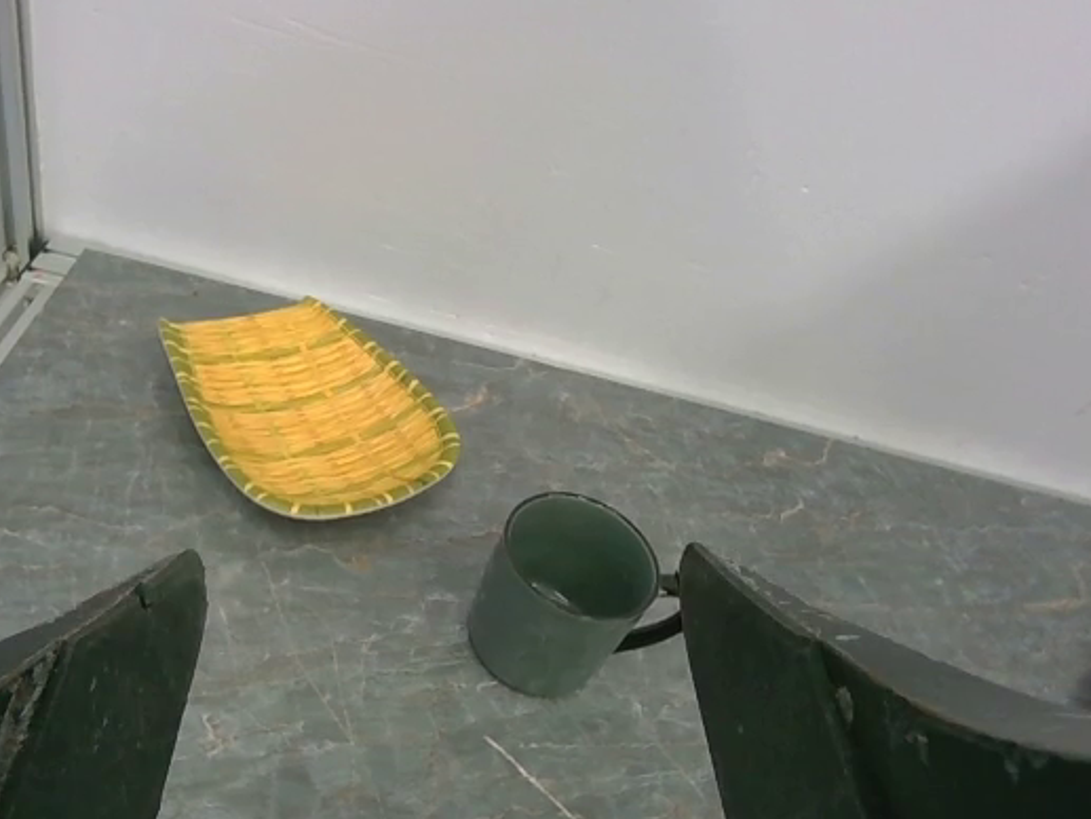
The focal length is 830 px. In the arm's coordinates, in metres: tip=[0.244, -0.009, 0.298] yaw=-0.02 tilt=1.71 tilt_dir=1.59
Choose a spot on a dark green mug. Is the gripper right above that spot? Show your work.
Dark green mug: pixel (572, 579)
Where the gripper would land: below the image
Gap right in the image ≈ 0.149 m
Gap up in the image ≈ 0.234 m
Image right, in the arm's axes = (cos(yaw), sin(yaw)) = (cos(-0.02), sin(-0.02)) = (1.000, -0.020)
Image up, in the arm's axes = (-sin(yaw), cos(yaw)) = (0.020, 1.000)
Move = gap right * image right + gap up * image up = 0.149 * (1.000, -0.020) + 0.234 * (0.020, 1.000) = (0.154, 0.231) m
New position = tip + move = (0.244, -0.009) + (0.154, 0.231) = (0.398, 0.222) m
Length of the move = sqrt(0.154^2 + 0.231^2) = 0.278 m
Lined up (within 0.02 m)? 0.278 >= 0.02, so no
